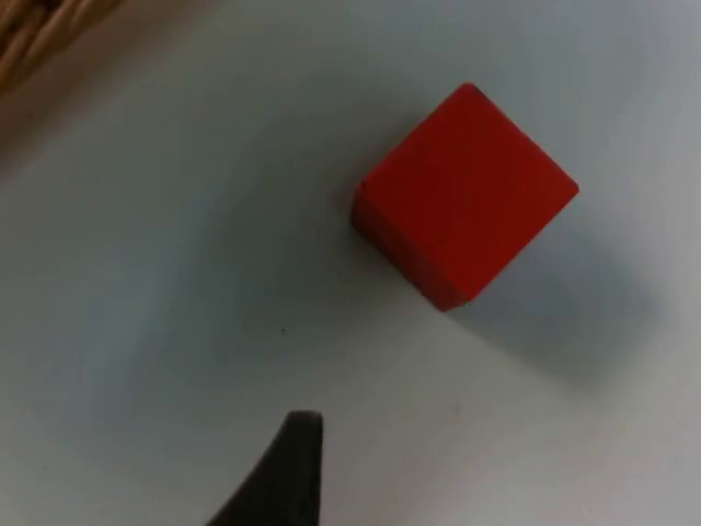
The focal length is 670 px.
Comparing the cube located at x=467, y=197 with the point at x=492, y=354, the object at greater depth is the point at x=492, y=354.
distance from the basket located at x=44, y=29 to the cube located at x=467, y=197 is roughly 0.154 meters
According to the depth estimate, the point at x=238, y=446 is 0.230 meters from the camera.
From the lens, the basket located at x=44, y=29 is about 0.228 meters away.
